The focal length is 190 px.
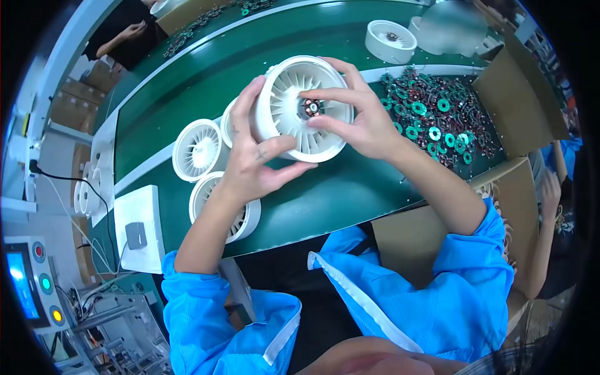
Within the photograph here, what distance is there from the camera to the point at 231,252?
0.41 m

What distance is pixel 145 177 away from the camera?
45.5 cm

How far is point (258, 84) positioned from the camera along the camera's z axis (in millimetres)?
181

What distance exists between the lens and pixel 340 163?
377 millimetres

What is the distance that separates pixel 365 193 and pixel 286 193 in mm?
162

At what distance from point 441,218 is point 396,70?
0.36m

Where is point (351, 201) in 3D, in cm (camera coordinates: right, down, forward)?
(11.4, 1.6, 37.9)

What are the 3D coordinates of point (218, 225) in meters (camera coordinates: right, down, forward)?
(-0.117, 0.047, 0.272)

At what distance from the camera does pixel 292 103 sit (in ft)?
0.74

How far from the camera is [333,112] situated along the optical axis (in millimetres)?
276

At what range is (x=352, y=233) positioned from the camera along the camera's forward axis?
500mm

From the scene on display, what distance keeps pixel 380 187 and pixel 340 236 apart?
18.6cm

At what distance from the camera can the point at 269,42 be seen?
0.43 meters

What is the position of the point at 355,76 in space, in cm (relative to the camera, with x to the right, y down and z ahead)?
(7.8, -15.4, 20.7)

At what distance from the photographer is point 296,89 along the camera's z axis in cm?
22.8
